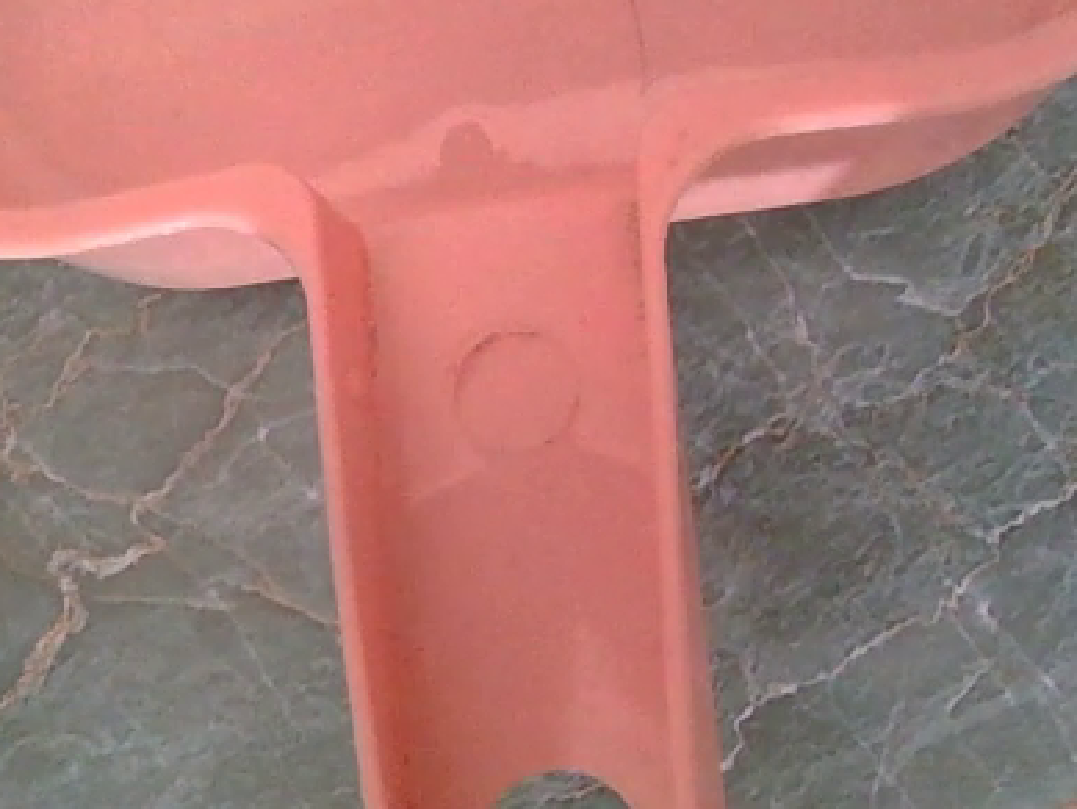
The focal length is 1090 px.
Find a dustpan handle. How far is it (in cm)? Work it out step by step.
Position in the image: (508, 511)
Endpoints: (356, 710), (706, 671)
Apparent span = sqrt((706 - 356)^2 + (710 - 671)^2) = 352 px
True span ≈ 2.5 cm
Distance from the camera = focal length * true span / apparent span = 1090 * 2.5 / 352 = 7.7 cm
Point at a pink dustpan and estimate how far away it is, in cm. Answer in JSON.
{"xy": [422, 78], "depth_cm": 11.5}
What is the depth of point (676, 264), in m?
0.119
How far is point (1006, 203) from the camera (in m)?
0.116
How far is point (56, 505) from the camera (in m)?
0.128
